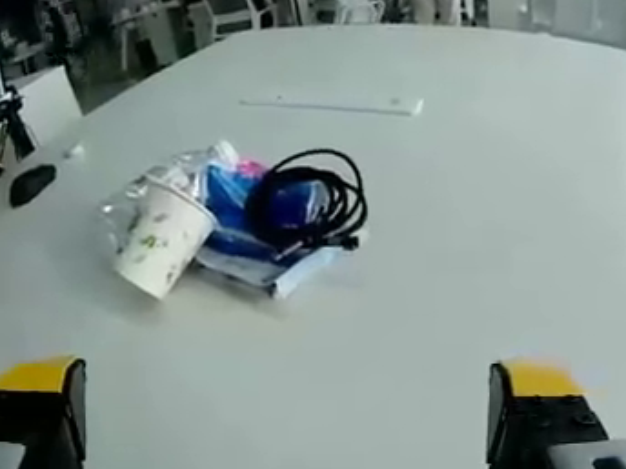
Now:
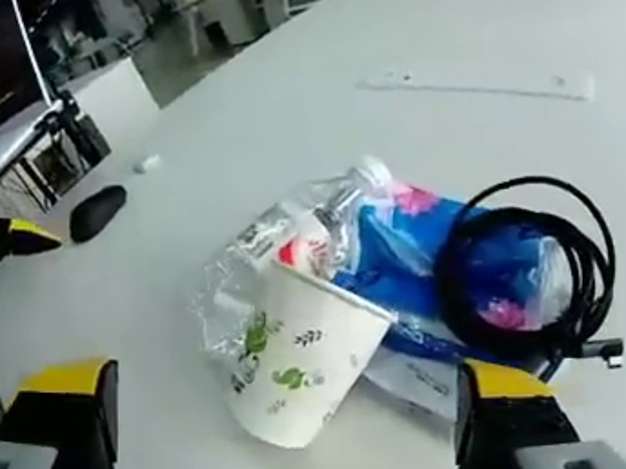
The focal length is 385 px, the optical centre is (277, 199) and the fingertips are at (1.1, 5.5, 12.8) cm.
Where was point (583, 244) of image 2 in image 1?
[341, 184]
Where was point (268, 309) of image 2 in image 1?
[141, 206]
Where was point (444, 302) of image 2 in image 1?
[252, 220]
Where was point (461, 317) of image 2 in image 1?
[258, 225]
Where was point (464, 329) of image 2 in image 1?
[259, 231]
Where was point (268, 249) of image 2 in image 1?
[149, 187]
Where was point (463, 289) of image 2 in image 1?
[263, 211]
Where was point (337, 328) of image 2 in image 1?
[178, 214]
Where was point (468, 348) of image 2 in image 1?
[263, 244]
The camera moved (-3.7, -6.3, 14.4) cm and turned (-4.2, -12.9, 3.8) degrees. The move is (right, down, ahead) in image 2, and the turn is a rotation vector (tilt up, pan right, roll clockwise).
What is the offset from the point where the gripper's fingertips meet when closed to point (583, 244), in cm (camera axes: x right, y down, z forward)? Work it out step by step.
In image 1: (341, 184)
Lens distortion: too large to triangulate
Depth ≈ 15.2 cm
Right of the camera ≈ 15.9 cm
Down from the camera ≈ 2.4 cm
From the fingertips = (right, down, depth) - fingertips = (15.9, 2.4, 15.2) - (1.1, 5.5, 12.8) = (14.8, -3.1, 2.4) cm
Between the fingers? no
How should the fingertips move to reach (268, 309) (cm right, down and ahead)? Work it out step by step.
In image 1: (141, 206)
Lens distortion: small
With the camera's turn undone = (141, 206) rotated by (4.2, 12.9, -3.8) degrees = (232, 184)
Parallax in y = 184 - 309 = -125 px
Pixels from centre = 184 - 199 = -15 px
Depth = (focal length * move down - pixels from centre * move ahead) / parallax = (385 * (-6.3) - (-15) * 14.4) / (-125) = (-2425.5 - (-216)) / (-125) = -2209.5 / (-125) = 17.7 cm
Right of the camera ≈ -0.4 cm
Down from the camera ≈ 5.3 cm
From the fingertips = (right, down, depth) - fingertips = (-0.4, 5.3, 17.7) - (1.1, 5.5, 12.8) = (-1.5, -0.2, 4.9) cm
Between the fingers? no
